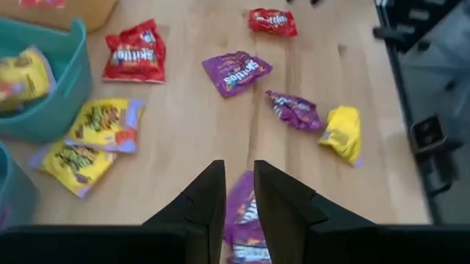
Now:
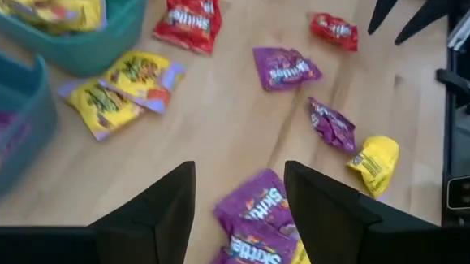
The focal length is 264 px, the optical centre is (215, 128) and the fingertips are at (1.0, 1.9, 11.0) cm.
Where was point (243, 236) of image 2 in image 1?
[244, 240]
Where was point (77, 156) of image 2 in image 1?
[66, 219]
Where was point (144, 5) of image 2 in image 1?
[86, 54]
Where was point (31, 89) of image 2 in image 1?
[1, 173]
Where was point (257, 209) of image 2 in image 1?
[250, 212]
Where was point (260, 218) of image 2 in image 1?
[254, 219]
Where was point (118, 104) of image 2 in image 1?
[90, 157]
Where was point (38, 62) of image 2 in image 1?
out of view
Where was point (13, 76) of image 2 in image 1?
out of view
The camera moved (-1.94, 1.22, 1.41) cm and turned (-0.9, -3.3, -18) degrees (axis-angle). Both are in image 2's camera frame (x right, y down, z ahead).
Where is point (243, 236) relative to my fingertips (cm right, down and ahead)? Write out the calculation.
Same point in image 1: (244, 240)
Lens distortion: small, but the point shifts too little to triangulate reliably
Depth by eye: about 25.5 cm
Right of the camera = (x - centre x) * depth / focal length = (243 - 215) * 25.5 / 264 = 2.7 cm
Down from the camera = (y - centre y) * depth / focal length = (236 - 128) * 25.5 / 264 = 10.4 cm
Offset = (right, down, depth) - fingertips = (2.7, 10.4, 25.5) - (1.0, 1.9, 11.0) = (1.7, 8.5, 14.5) cm
If I closed now, would that point be between the fingertips? no
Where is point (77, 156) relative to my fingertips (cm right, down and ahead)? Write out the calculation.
Same point in image 1: (66, 219)
Lens distortion: small, but the point shifts too little to triangulate reliably
Depth by eye: about 26.5 cm
Right of the camera = (x - centre x) * depth / focal length = (77 - 215) * 26.5 / 264 = -13.9 cm
Down from the camera = (y - centre y) * depth / focal length = (156 - 128) * 26.5 / 264 = 2.8 cm
Offset = (right, down, depth) - fingertips = (-13.9, 2.8, 26.5) - (1.0, 1.9, 11.0) = (-14.9, 0.9, 15.5) cm
If I closed now, would that point be between the fingertips? no
